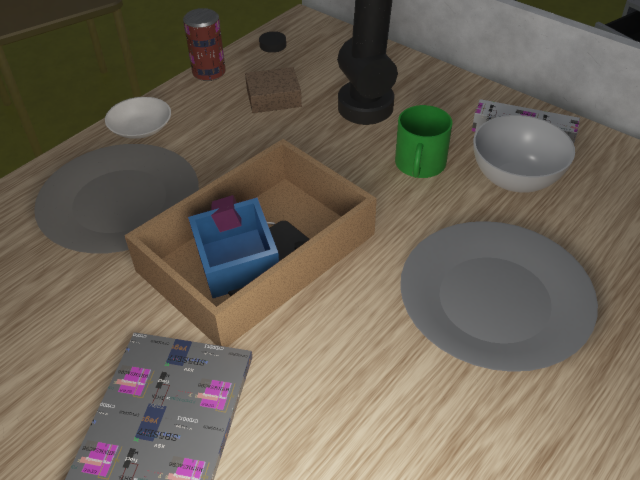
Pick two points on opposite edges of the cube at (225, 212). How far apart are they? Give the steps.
Real size ≈ 4.3 cm
Endpoints: (221, 199), (230, 228)
Size in pixels = √((230 − 221)² + (228 − 199)²) = 30 px
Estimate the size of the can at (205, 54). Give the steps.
Real size ≈ 13.3 cm
Endpoints: (199, 8), (209, 80)
Size in pixels = √((209 − 199)² + (80 − 8)²) = 73 px
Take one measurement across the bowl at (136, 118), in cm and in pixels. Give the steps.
Real size ≈ 11.3 cm
Endpoints: (105, 118), (169, 118)
Size in pixels = 169 − 105 = 64 px
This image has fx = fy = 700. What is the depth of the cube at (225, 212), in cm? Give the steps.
Depth = focal length × real size / size in pixels = 700 × 4.3 / 30 = 100.3 cm
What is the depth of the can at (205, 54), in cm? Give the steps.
Depth = focal length × real size / size in pixels = 700 × 13.3 / 73 = 127.5 cm
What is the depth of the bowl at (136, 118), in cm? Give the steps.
Depth = focal length × real size / size in pixels = 700 × 11.3 / 64 = 123.6 cm
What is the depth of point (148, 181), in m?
1.16
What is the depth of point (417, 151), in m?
1.09
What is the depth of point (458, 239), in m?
1.04
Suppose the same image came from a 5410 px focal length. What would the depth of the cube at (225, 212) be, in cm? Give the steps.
Depth = focal length × real size / size in pixels = 5410 × 4.3 / 30 = 775.4 cm
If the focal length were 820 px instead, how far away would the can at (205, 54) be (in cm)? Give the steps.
Depth = focal length × real size / size in pixels = 820 × 13.3 / 73 = 149.4 cm
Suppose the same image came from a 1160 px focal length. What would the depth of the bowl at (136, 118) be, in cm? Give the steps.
Depth = focal length × real size / size in pixels = 1160 × 11.3 / 64 = 204.8 cm
